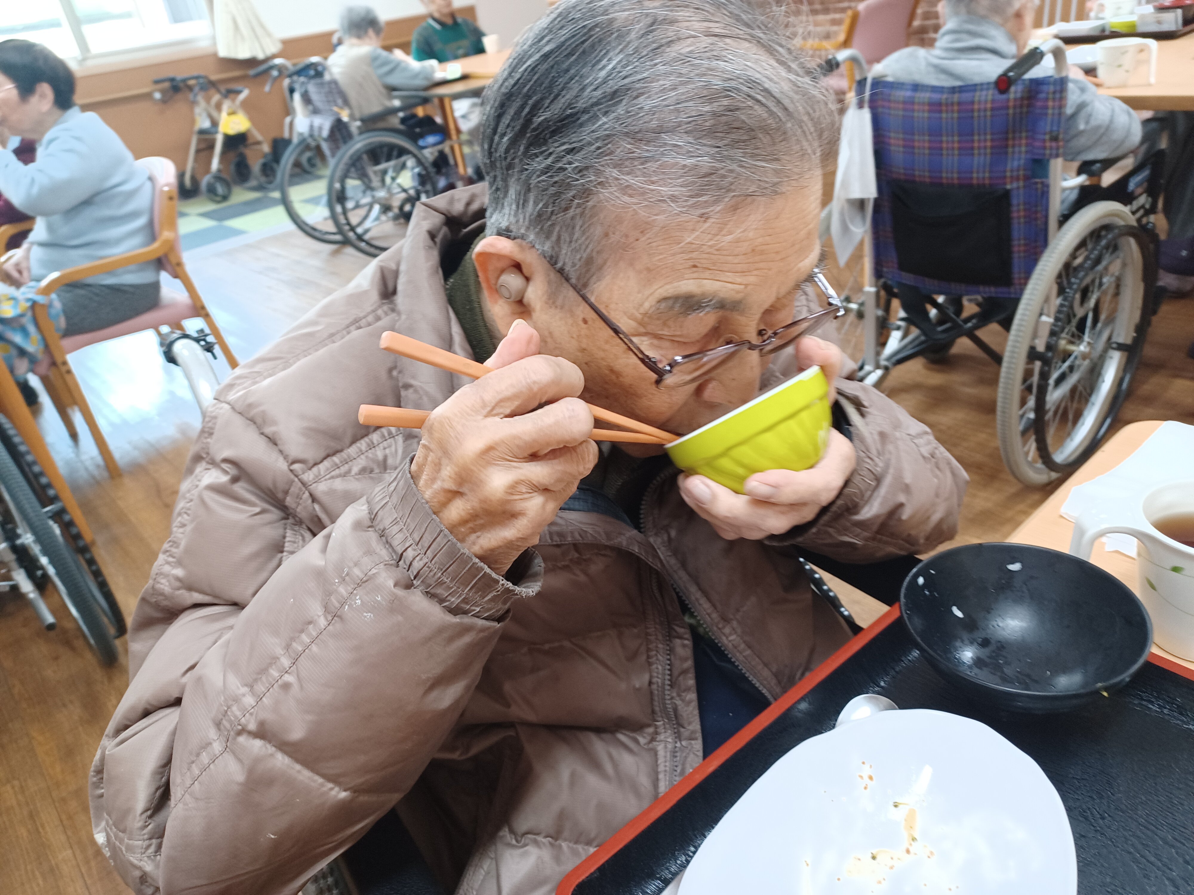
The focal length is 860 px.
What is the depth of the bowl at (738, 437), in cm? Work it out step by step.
Opposite edges: (677, 466), (828, 384)
Real size ≈ 9.9 cm
Apparent size = sqrt((828 - 677)^2 + (466 - 384)^2) = 172 px
Depth = focal length * real size / apparent size = 860 * 9.9 / 172 = 49.5 cm
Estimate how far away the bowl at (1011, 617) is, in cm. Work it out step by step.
Opposite edges: (900, 596), (1146, 658)
Real size ≈ 15.5 cm
Apparent size = sqrt((1146 - 900)^2 + (658 - 596)^2) = 254 px
Depth = focal length * real size / apparent size = 860 * 15.5 / 254 = 52.5 cm
